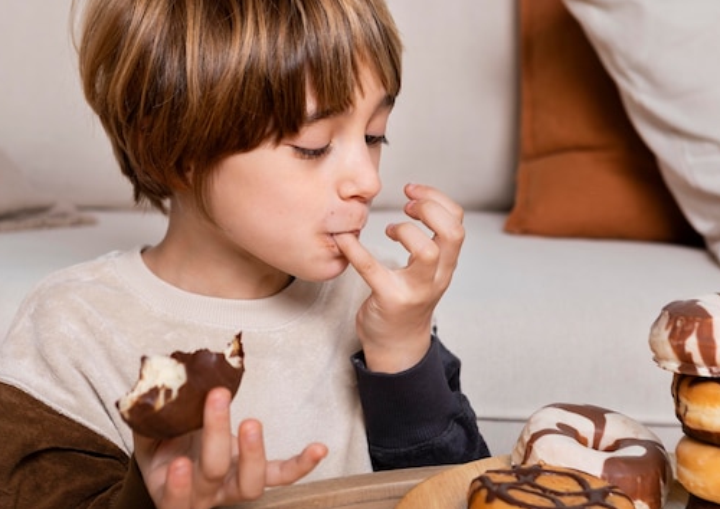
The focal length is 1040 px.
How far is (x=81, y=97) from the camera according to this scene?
1.93m

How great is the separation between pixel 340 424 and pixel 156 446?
42 cm

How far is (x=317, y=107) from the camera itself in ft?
3.04

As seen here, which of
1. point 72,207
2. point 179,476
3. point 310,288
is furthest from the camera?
point 72,207

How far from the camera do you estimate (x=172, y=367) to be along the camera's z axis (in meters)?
0.61

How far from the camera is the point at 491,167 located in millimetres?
2058

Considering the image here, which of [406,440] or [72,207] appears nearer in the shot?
[406,440]

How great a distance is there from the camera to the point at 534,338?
4.35 ft

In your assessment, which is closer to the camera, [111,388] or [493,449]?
[111,388]

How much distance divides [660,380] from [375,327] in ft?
1.70

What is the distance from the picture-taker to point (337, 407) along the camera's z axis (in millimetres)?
1121

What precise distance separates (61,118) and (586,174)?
97 cm

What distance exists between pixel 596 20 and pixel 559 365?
63 centimetres

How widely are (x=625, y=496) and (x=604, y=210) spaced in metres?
1.19

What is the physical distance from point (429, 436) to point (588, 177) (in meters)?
0.90

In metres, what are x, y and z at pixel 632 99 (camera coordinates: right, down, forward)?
(0.43, -0.24, 1.65)

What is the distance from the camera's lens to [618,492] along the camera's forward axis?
2.08 feet

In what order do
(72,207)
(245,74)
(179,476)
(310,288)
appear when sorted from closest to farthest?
(179,476)
(245,74)
(310,288)
(72,207)

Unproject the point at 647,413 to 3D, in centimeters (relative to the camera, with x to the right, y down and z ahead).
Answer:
(37, 20, 133)

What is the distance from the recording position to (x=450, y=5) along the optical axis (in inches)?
79.2

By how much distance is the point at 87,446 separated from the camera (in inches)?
38.6

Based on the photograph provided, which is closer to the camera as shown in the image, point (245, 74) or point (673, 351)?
point (673, 351)

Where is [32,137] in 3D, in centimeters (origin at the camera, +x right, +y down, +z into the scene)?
(-61, -22, 197)
